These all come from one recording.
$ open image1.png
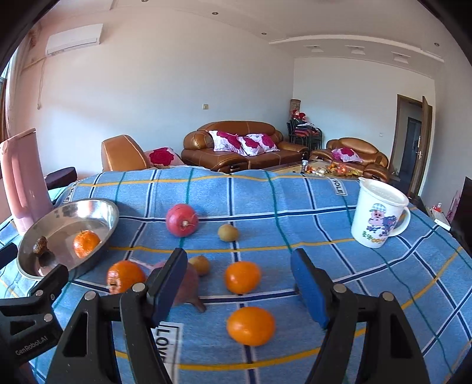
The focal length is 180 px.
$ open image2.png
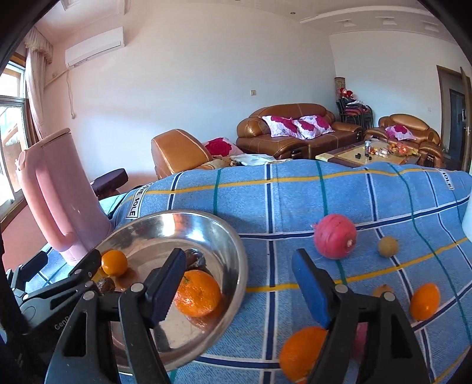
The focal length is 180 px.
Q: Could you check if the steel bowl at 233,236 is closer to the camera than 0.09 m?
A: No
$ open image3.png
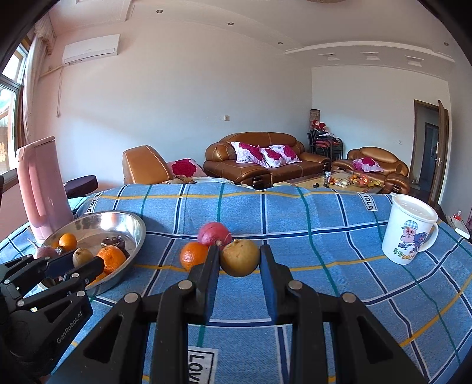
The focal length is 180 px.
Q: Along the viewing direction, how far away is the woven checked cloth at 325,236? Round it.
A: It's 0.3 m away.
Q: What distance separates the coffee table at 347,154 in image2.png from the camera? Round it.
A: Its depth is about 1.4 m.
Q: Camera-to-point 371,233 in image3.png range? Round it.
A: Close to 0.3 m.
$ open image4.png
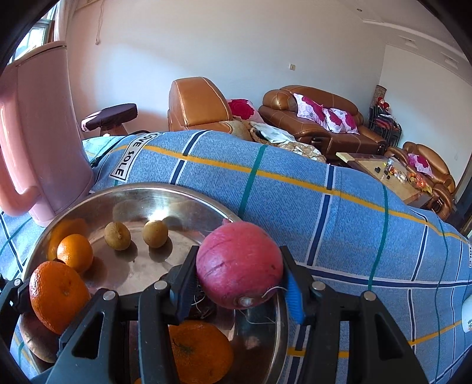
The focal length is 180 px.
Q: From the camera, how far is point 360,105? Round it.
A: Around 2.6 m.
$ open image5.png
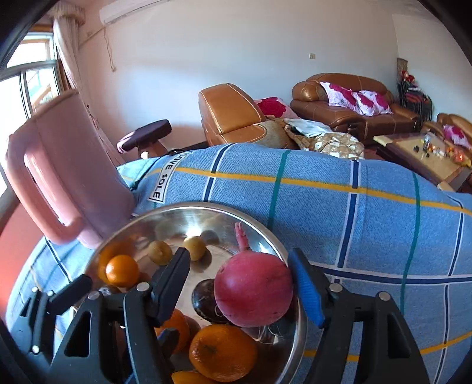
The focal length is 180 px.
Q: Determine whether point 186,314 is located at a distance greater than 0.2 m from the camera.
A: No
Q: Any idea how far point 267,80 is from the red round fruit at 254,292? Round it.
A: It comes to 2.4 m.
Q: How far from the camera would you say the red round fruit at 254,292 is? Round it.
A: 0.1 m.
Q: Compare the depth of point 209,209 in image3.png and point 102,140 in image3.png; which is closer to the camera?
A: Pretty sure it's point 209,209 in image3.png.
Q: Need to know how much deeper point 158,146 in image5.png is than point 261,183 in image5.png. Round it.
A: Point 158,146 in image5.png is farther by 1.6 m.
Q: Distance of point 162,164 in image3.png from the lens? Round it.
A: Estimated at 1.2 m.
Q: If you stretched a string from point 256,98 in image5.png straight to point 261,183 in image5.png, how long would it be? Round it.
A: I get 2.2 m.
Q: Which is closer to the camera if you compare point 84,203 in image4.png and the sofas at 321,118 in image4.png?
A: Looks like point 84,203 in image4.png.
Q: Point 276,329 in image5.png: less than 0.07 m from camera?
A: No
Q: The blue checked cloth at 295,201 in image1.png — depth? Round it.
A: It's about 0.3 m away.
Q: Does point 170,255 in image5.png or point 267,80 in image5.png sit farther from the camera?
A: Looks like point 267,80 in image5.png.
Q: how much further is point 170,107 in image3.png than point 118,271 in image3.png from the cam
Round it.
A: Something like 1.9 m.
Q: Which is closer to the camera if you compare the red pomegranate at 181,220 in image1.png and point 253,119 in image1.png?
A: That would be the red pomegranate at 181,220 in image1.png.
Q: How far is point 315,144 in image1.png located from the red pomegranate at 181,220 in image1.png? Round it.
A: The distance is about 4.0 m.
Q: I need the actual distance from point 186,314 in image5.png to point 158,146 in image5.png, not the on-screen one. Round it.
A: ~1.9 m
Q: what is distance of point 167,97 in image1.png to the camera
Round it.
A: Somewhere near 2.1 m.
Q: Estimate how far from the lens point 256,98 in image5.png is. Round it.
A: It's 2.0 m away.
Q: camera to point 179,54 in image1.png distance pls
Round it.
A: About 1.9 m.
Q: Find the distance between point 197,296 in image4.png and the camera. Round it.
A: Roughly 0.1 m.
